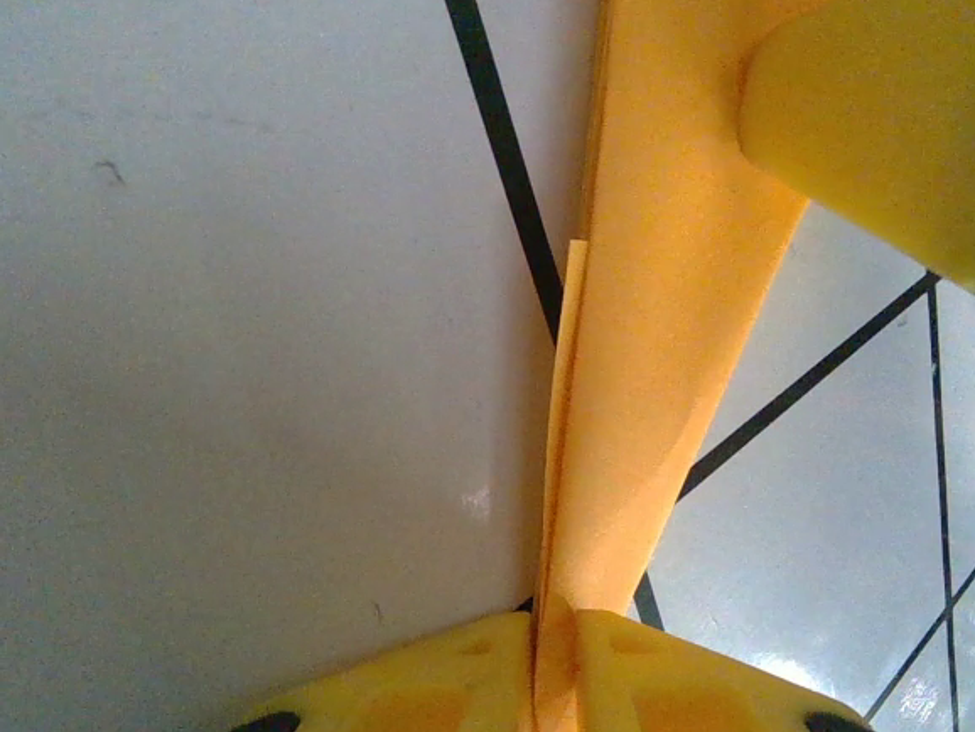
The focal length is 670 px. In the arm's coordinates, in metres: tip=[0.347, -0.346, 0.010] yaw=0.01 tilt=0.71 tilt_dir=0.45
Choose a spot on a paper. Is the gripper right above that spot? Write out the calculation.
Paper: pixel (658, 329)
Going straight down, the gripper lands at: (546, 641)
Error right in the picture ≈ 0.015 m
Error up in the picture ≈ 0.043 m
Picture right, in the arm's axes = (cos(yaw), sin(yaw)) = (cos(0.01), sin(0.01)) = (1.000, 0.010)
Picture up, in the arm's axes = (-sin(yaw), cos(yaw)) = (-0.010, 1.000)
Move = error right × picture right + error up × picture up = 0.015 × (1.000, 0.010) + 0.043 × (-0.010, 1.000) = (0.015, 0.043) m
Goal = tip + move = (0.347, -0.346) + (0.015, 0.043) = (0.362, -0.303) m
Distance to move = √(0.015² + 0.043²) = 0.046 m
Lined up (within 0.02 m)? 0.046 ≥ 0.02, so no
